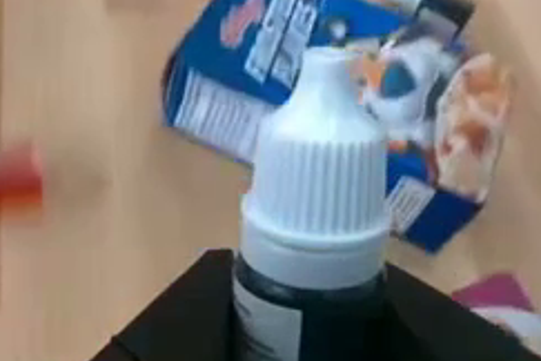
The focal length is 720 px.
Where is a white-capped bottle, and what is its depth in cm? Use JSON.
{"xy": [312, 206], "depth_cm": 7.9}
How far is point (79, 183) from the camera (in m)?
0.270
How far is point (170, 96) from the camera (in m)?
0.280
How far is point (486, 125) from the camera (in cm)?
26.6
